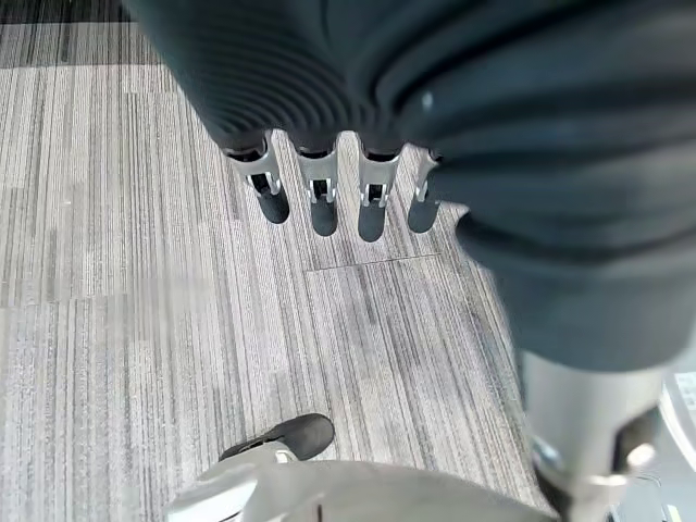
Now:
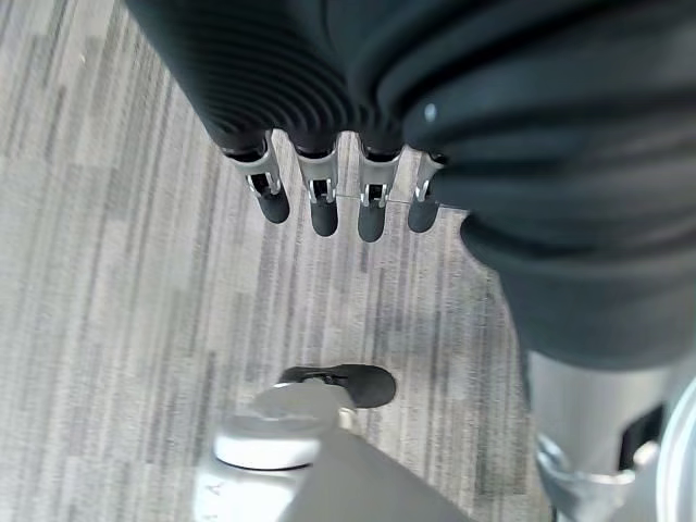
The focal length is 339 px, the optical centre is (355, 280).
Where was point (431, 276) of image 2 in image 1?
[428, 312]
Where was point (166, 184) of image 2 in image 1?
[180, 295]
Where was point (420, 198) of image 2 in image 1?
on the gripper
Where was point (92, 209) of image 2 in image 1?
[110, 336]
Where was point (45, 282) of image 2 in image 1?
[72, 422]
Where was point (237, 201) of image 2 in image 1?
[249, 294]
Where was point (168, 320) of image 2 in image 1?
[210, 421]
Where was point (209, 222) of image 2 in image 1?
[228, 318]
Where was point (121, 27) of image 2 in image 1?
[104, 171]
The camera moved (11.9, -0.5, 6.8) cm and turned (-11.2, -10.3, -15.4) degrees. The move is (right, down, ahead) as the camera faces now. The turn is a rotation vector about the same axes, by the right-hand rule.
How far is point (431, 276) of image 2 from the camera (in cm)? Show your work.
In image 1: (428, 312)
Lens distortion: small
With the camera's turn undone = (428, 312) rotated by (11.2, 10.3, 15.4) degrees = (491, 274)
Disparity in x = 491 - 431 = 60 px
Pixels from centre = 491 - 355 = 136 px
Depth = (focal length * move right - pixels from centre * move ahead) / disparity = (339 * 11.9 - 136 * 6.8) / 60 = (4034.1 - 924.8) / 60 = 3109.3 / 60 = 51.8 cm
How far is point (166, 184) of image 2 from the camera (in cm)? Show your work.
In image 1: (180, 295)
Lens distortion: small
With the camera's turn undone = (180, 295) rotated by (11.2, 10.3, 15.4) degrees = (259, 193)
Disparity in x = 259 - 166 = 93 px
Pixels from centre = 259 - 355 = -96 px
Depth = (focal length * move right - pixels from centre * move ahead) / disparity = (339 * 11.9 - (-96) * 6.8) / 93 = (4034.1 - (-652.8)) / 93 = 4686.9 / 93 = 50.4 cm
